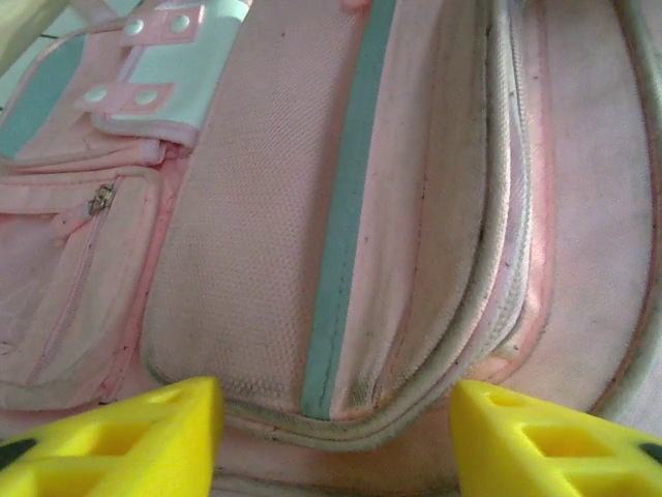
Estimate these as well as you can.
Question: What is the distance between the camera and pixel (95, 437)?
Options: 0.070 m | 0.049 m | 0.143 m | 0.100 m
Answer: 0.070 m

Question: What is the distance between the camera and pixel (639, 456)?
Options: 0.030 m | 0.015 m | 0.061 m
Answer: 0.061 m

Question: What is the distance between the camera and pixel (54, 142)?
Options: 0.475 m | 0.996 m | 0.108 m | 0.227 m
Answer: 0.227 m

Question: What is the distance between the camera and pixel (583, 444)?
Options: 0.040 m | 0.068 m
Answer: 0.068 m

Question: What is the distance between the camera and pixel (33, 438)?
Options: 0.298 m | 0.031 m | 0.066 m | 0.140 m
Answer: 0.066 m

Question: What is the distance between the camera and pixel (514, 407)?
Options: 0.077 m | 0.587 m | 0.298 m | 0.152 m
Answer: 0.077 m

